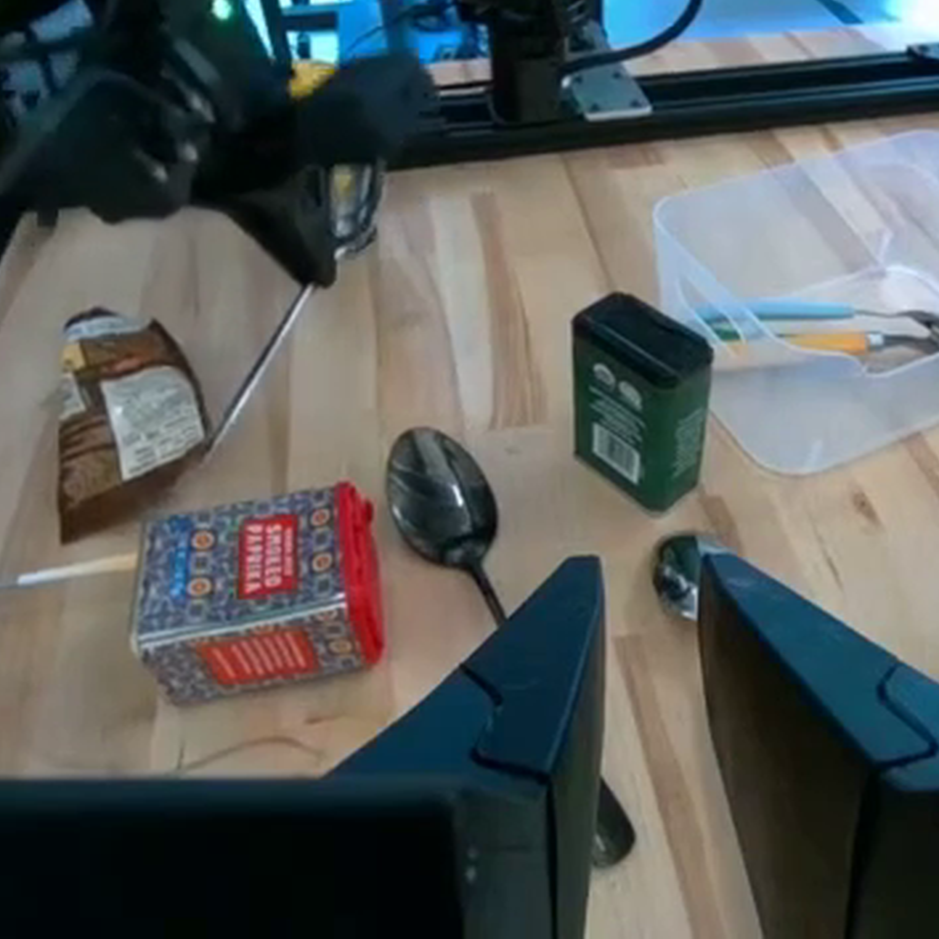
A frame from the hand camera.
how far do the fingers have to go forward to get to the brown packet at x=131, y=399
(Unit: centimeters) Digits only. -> 30.5
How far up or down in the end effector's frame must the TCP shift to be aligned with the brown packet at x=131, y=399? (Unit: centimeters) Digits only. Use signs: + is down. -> 6.6
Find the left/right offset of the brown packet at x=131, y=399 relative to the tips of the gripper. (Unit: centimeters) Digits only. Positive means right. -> -23.2
